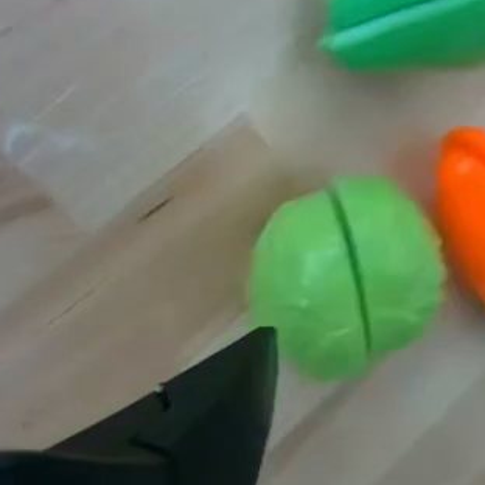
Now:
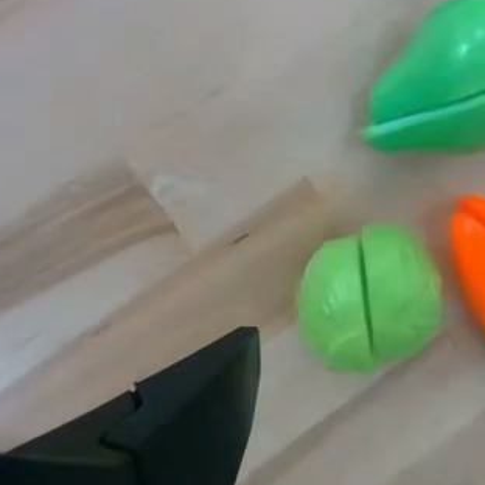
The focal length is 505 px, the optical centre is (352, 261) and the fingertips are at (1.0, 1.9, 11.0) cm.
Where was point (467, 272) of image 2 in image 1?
[464, 228]
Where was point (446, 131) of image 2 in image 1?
[435, 37]
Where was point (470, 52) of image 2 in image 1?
out of view
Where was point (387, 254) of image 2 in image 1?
[377, 213]
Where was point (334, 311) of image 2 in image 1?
[314, 302]
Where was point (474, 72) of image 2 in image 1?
out of view
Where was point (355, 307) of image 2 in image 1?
[344, 294]
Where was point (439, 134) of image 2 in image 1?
[425, 42]
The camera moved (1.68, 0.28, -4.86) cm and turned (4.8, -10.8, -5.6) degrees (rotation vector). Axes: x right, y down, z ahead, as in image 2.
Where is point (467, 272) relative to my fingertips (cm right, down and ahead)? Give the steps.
Same point in image 1: (464, 228)
Lens distortion: small
Corrected for the turn = (464, 228) rotated by (-4.8, 10.8, 5.6) degrees = (570, 286)
Parallax in x = 570 - 467 = 103 px
Pixels from centre = 570 - 352 = 218 px
Depth = (focal length * move right - pixels from centre * move ahead) / parallax = (505 * 1.68 - 218 * (-4.86)) / 103 = (848.4 - (-1059.48)) / 103 = 1907.88 / 103 = 18.5 cm
Right of the camera = (x - centre x) * depth / focal length = (467 - 352) * 18.5 / 505 = 4.2 cm
Down from the camera = (y - centre y) * depth / focal length = (272 - 261) * 18.5 / 505 = 0.4 cm
From the fingertips = (right, down, depth) - fingertips = (4.2, 0.4, 18.5) - (1.0, 1.9, 11.0) = (3.2, -1.5, 7.5) cm
Between the fingers? no
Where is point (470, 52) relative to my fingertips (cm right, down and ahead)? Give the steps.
Same point in image 1: out of view, so can't triangulate
Estimated depth ~ 14.5 cm
Right of the camera = (x - centre x) * depth / focal length = (470 - 352) * 14.5 / 505 = 3.4 cm
Down from the camera = (y - centre y) * depth / focal length = (52 - 261) * 14.5 / 505 = -6.0 cm
From the fingertips = (right, down, depth) - fingertips = (3.4, -6.0, 14.5) - (1.0, 1.9, 11.0) = (2.4, -7.9, 3.5) cm
Between the fingers? no
